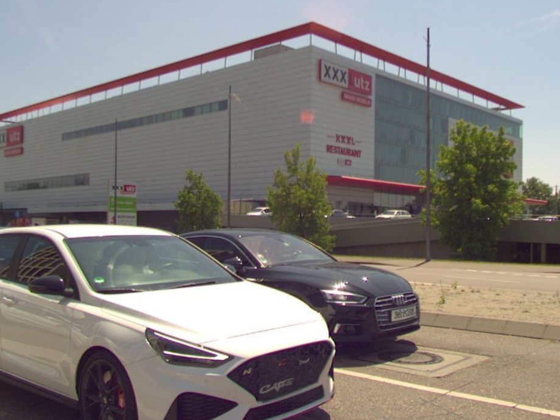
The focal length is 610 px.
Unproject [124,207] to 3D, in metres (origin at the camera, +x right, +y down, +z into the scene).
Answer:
(-14.47, -0.24, 56.39)

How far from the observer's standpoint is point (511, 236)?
35.5 meters

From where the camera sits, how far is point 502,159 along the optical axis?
108 feet

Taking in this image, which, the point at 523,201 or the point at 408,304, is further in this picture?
the point at 523,201

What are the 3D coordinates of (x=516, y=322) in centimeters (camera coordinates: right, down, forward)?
(306, 142, 783)

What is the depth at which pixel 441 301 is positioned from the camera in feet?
34.1

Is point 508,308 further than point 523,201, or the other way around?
point 523,201

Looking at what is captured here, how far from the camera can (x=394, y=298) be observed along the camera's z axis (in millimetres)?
6747

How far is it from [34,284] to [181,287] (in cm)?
105

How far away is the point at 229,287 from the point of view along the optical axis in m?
4.86

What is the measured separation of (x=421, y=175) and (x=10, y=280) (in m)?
31.8

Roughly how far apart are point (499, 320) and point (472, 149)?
2865 cm

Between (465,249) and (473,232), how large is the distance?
1193mm

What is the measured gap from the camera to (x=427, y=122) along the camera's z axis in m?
30.7

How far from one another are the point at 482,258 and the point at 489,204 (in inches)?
118

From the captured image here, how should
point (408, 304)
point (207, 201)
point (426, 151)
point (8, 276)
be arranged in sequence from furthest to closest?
point (207, 201), point (426, 151), point (408, 304), point (8, 276)

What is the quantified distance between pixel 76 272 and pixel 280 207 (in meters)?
39.1

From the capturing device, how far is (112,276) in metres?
5.74

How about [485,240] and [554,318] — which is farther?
[485,240]

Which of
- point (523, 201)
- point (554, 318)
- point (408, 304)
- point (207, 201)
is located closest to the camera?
point (408, 304)

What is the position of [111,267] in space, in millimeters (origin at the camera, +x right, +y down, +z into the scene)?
(-1589, 528, 5734)

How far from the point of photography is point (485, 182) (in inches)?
1346

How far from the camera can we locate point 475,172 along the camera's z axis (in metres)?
32.5
